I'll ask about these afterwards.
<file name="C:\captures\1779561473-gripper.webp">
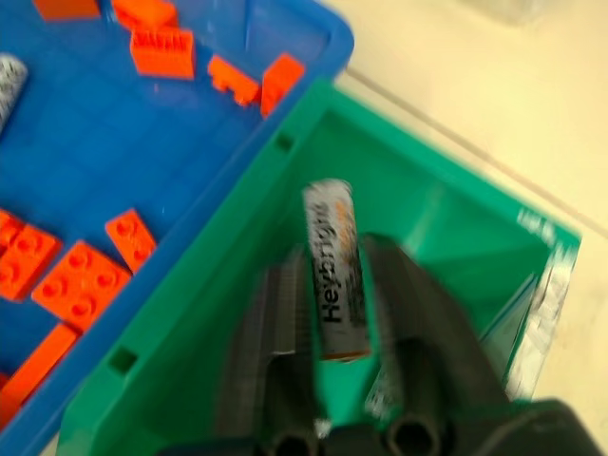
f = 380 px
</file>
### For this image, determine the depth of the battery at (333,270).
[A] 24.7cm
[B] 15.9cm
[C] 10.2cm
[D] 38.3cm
C

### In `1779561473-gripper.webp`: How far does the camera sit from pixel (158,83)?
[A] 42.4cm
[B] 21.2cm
B

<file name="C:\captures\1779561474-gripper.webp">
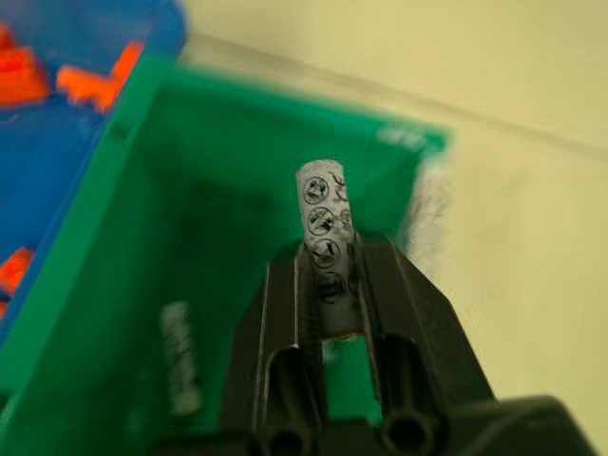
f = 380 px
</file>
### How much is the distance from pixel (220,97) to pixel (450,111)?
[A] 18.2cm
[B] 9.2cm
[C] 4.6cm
A

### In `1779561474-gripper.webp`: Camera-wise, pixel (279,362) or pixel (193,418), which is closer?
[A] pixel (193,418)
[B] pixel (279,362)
B

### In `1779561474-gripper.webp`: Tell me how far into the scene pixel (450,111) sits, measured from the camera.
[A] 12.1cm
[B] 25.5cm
B

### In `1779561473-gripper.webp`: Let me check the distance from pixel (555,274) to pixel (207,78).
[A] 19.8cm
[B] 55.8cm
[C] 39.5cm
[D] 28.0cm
A

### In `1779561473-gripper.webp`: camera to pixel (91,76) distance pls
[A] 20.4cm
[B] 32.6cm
A

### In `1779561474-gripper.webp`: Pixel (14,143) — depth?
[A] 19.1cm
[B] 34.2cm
A

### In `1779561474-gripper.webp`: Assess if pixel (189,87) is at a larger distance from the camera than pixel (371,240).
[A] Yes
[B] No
A

